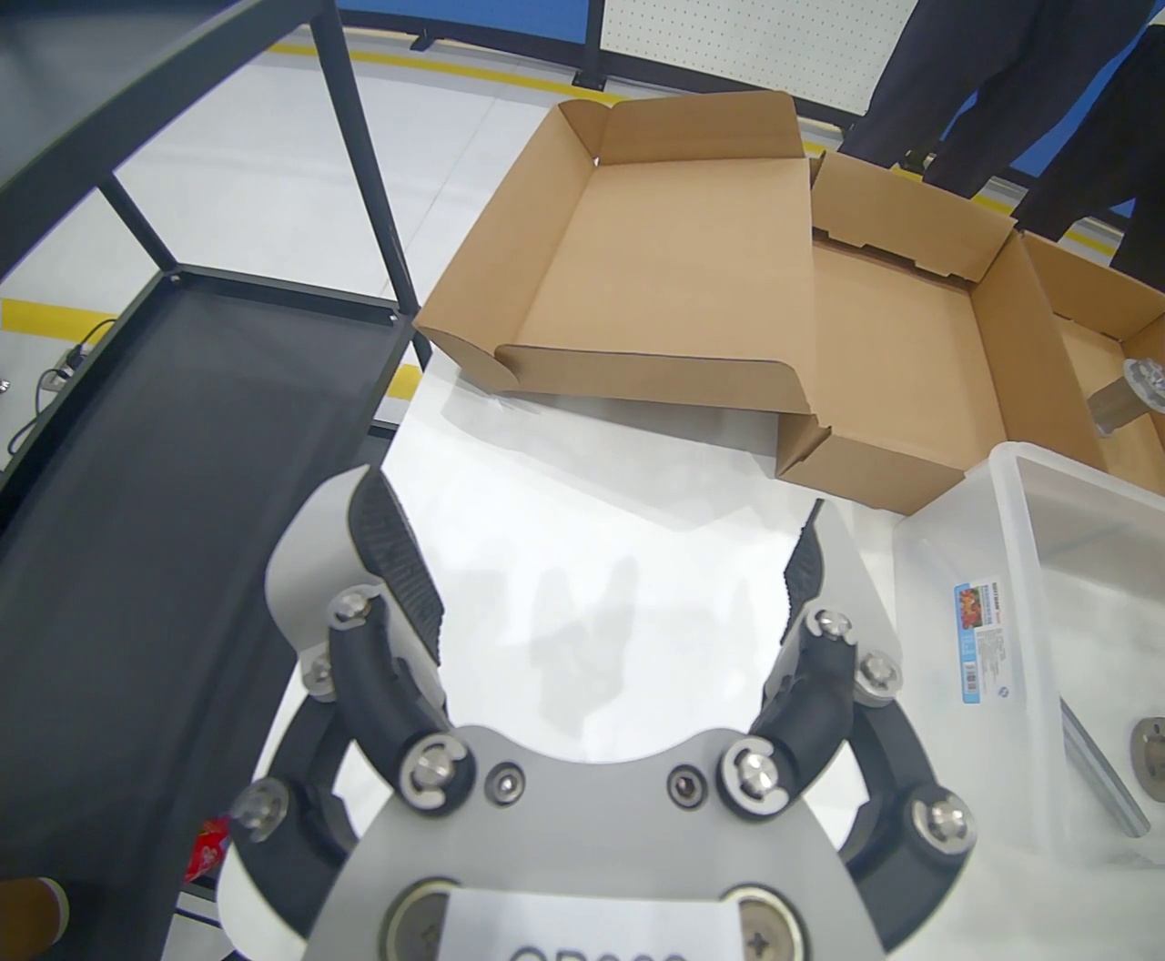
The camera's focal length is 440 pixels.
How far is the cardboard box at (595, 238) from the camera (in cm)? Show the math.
True span: about 24.6 cm
Opposite edges: (472, 230), (811, 254)
Apparent span = sqrt((811 - 472)^2 + (254 - 230)^2) = 340 px
Depth = focal length * true span / apparent span = 440 * 24.6 / 340 = 31.8 cm
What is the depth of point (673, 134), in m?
0.383
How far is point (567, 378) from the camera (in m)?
0.271
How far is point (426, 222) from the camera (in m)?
1.230
